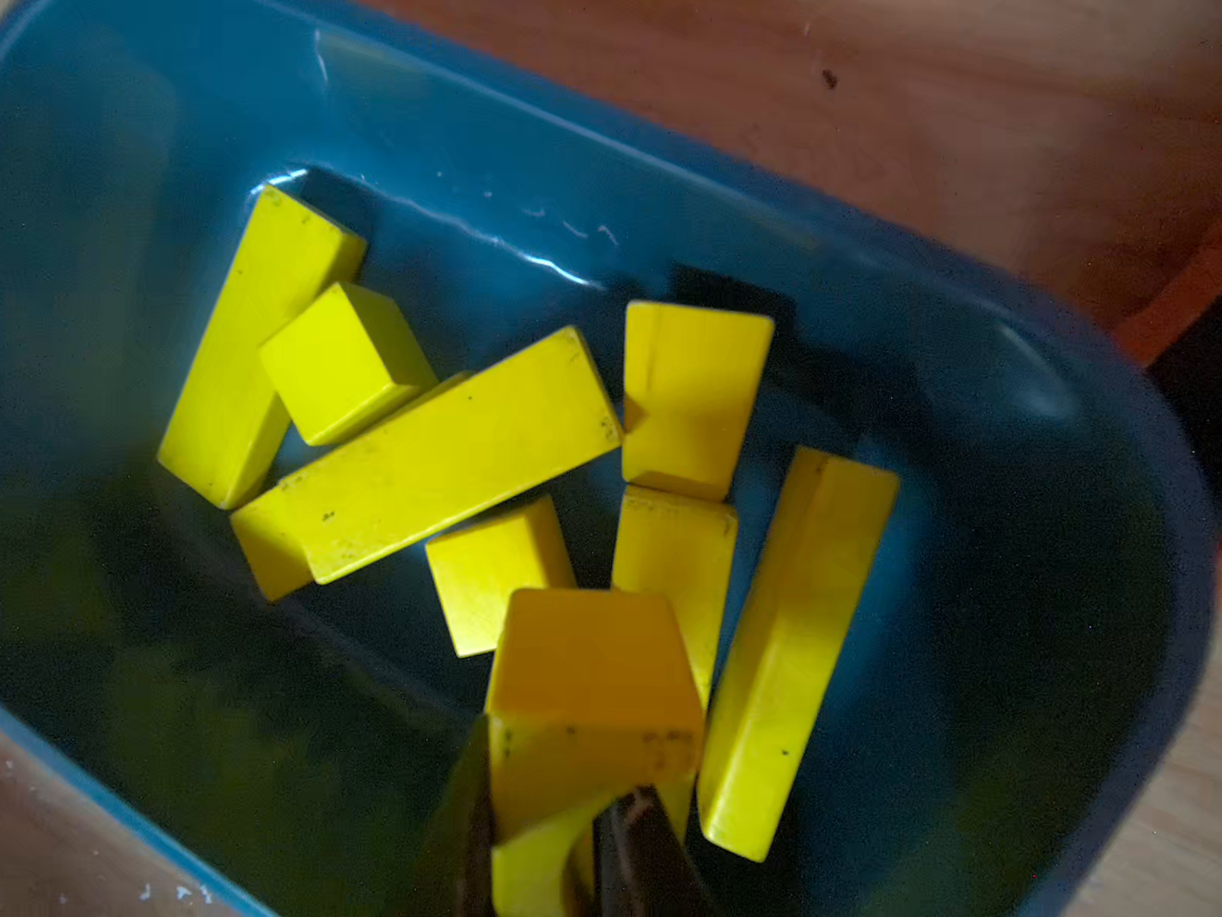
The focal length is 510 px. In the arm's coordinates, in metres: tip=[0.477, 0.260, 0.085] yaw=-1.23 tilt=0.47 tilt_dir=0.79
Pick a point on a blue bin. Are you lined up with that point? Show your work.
Blue bin: at (69, 160)
Where the gripper would land: (555, 742)
Gap right in the image ≈ -0.127 m
Gap up in the image ≈ 0.116 m
Image right, in the arm's axes = (cos(yaw), sin(yaw)) = (cos(-1.23), sin(-1.23)) = (0.334, -0.942)
Image up, in the arm's axes = (-sin(yaw), cos(yaw)) = (0.942, 0.334)
Move = gap right × image right + gap up × image up = -0.127 × (0.334, -0.942) + 0.116 × (0.942, 0.334) = (0.067, 0.158) m
New position = tip + move = (0.477, 0.260) + (0.067, 0.158) = (0.544, 0.418) m
Length of the move = √(0.067² + 0.158²) = 0.172 m
Lined up (within 0.02 m)? 0.172 ≥ 0.02, so no
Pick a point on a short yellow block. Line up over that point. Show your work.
Short yellow block: at (591, 675)
Where the gripper would land: (555, 742)
Gap right in the image ≈ 0.010 m
Gap up in the image ≈ 0.021 m
Image right, in the arm's axes = (cos(yaw), sin(yaw)) = (cos(-1.23), sin(-1.23)) = (0.334, -0.942)
Image up, in the arm's axes = (-sin(yaw), cos(yaw)) = (0.942, 0.334)
Move = gap right × image right + gap up × image up = 0.010 × (0.334, -0.942) + 0.021 × (0.942, 0.334) = (0.023, -0.002) m
New position = tip + move = (0.477, 0.260) + (0.023, -0.002) = (0.500, 0.258) m
Length of the move = √(0.023² + (-0.002)²) = 0.023 m
Lined up before moving (within 0.02 m)? 0.023 ≥ 0.02, so no
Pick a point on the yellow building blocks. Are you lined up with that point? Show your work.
Yellow building blocks: at (428, 461)
Where the gripper would land: (555, 742)
Gap right in the image ≈ -0.041 m
Gap up in the image ≈ 0.046 m
Image right, in the arm's axes = (cos(yaw), sin(yaw)) = (cos(-1.23), sin(-1.23)) = (0.334, -0.942)
Image up, in the arm's axes = (-sin(yaw), cos(yaw)) = (0.942, 0.334)
Move = gap right × image right + gap up × image up = -0.041 × (0.334, -0.942) + 0.046 × (0.942, 0.334) = (0.030, 0.054) m
New position = tip + move = (0.477, 0.260) + (0.030, 0.054) = (0.507, 0.314) m
Length of the move = √(0.030² + 0.054²) = 0.062 m
Lined up (within 0.02 m)? 0.062 ≥ 0.02, so no
